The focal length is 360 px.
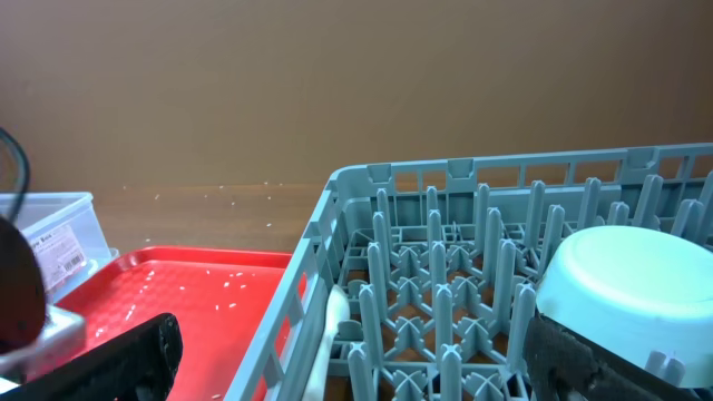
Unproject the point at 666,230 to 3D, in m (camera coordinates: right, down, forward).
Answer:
(0.316, 0.031, 0.361)

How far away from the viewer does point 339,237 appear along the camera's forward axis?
406 mm

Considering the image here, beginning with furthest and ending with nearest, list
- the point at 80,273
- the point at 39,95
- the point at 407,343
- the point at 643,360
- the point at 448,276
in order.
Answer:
the point at 39,95 > the point at 80,273 > the point at 448,276 > the point at 407,343 > the point at 643,360

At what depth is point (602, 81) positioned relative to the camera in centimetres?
49.9

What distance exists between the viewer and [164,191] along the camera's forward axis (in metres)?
0.730

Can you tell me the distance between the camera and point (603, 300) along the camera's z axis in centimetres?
21.7

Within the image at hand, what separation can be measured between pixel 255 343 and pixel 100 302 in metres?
0.321

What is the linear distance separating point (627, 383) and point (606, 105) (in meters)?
0.573

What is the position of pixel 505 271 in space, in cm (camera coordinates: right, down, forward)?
(11.9, 5.7, 28.2)

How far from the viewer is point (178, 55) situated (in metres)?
0.618

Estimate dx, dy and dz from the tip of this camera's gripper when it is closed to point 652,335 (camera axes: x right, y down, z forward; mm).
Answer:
(169, 42, 107)

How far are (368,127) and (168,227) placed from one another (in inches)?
14.24

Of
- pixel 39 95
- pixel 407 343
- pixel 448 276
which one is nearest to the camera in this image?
pixel 407 343

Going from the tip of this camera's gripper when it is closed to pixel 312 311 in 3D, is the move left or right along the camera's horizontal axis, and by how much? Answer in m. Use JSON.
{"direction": "left", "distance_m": 0.032}

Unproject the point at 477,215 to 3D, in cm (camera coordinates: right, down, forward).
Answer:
(13.9, 1.8, 40.4)

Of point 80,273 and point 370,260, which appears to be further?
point 80,273

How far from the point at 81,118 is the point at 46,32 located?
0.157 meters

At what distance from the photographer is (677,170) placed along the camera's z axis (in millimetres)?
383

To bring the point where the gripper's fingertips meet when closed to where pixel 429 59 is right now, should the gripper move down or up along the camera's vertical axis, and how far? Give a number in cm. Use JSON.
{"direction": "up", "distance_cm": 24.2}

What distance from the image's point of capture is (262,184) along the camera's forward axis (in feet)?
2.281

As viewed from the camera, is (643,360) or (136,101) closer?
(643,360)

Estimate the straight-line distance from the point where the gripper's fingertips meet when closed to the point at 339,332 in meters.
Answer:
0.212

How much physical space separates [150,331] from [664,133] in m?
0.662

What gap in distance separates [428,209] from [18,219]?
0.568 metres

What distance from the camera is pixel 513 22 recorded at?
49.1 cm

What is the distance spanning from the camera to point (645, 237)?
0.251 meters

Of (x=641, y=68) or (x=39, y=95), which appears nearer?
(x=641, y=68)
